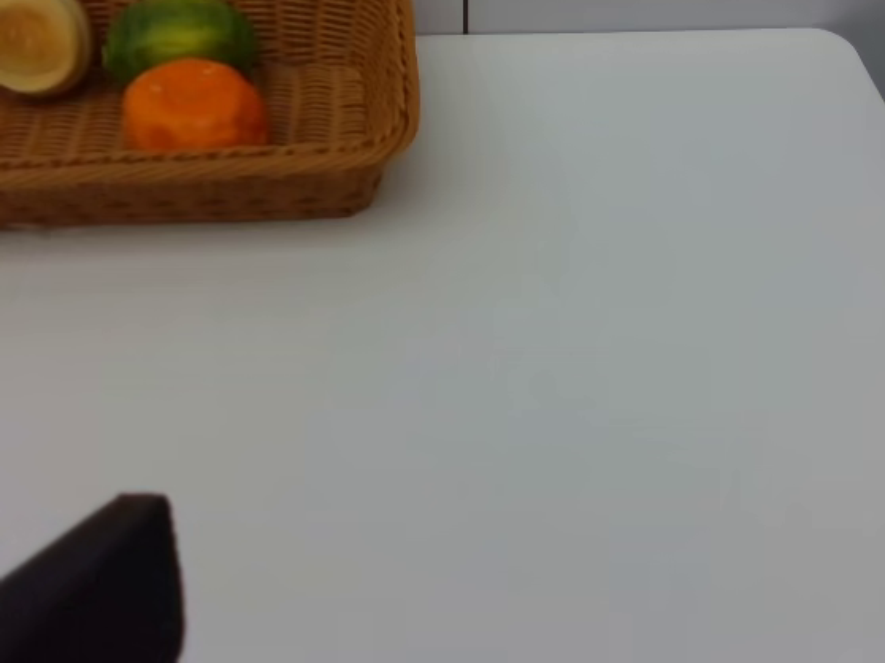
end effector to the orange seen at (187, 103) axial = 15.9 inches
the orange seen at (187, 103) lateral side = left
